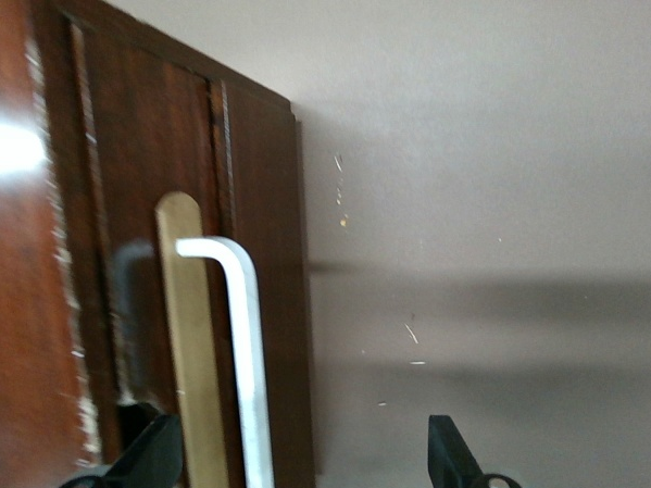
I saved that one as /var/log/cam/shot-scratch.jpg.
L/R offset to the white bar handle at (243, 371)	Left 2.8 cm.
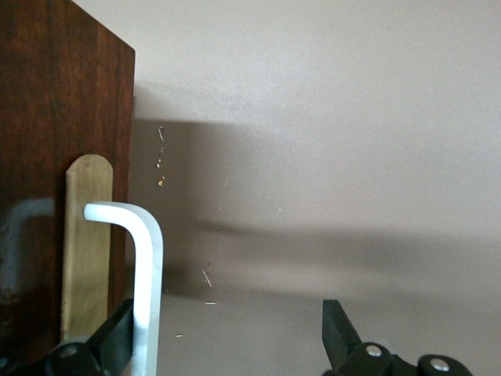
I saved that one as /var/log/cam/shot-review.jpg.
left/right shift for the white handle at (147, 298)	Left 3.7 cm.
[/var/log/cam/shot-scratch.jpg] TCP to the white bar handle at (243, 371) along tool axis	2.3 cm.
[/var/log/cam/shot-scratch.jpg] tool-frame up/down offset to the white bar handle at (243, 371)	Up 1.4 cm.
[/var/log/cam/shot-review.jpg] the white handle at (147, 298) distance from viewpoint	13.4 cm.
